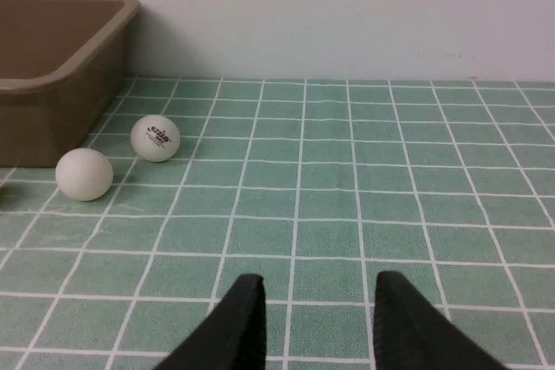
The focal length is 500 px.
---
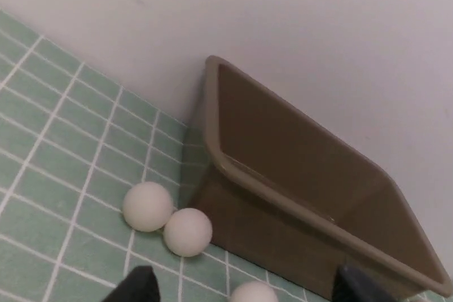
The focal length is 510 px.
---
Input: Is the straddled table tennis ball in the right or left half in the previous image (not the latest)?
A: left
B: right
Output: A: left
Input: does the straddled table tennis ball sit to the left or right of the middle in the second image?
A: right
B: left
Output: B: left
